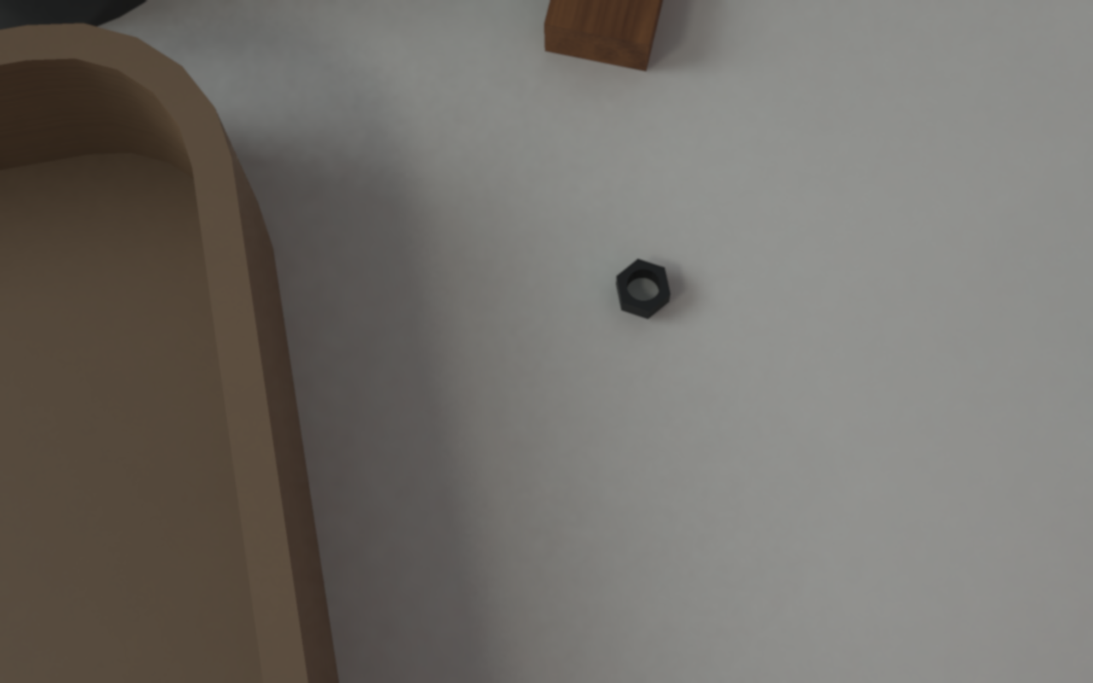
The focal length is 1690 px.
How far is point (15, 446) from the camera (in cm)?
32.0
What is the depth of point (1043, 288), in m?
0.33
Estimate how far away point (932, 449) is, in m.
0.32
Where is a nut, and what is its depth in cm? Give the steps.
Pixel: (647, 273)
Opposite edges: (637, 259), (648, 317)
Size in the image = √((648 - 637)² + (317 - 259)²) = 59 px
Physical size ≈ 1.2 cm
Distance = focal length × physical size / size in the image = 1690 × 1.2 / 59 = 34.4 cm
